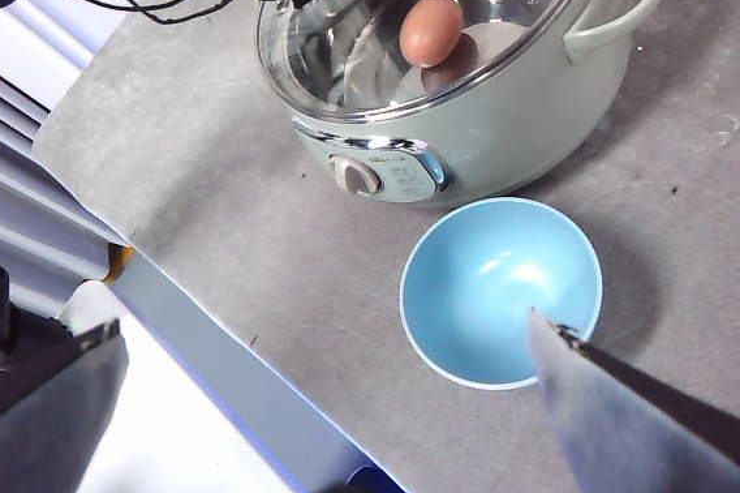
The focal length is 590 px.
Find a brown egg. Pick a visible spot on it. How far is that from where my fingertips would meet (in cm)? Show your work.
Where the fingertips would meet: pixel (332, 334), depth: about 13.4 cm
Brown egg: pixel (431, 26), depth: about 42.7 cm
Forward = object depth - fingertip depth = 42.7 - 13.4 = 29.3 cm
Right of the fingertips: about 7.1 cm
Down from the fingertips: about -16.7 cm
Straight-line distance = sqrt(forward^2 + right^2 + down^2) = sqrt(29.3^2 + 7.1^2 + (-16.7)^2) = 34.5 cm
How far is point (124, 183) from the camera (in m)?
0.683
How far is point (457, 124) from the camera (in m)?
0.343
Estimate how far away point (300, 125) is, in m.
0.409
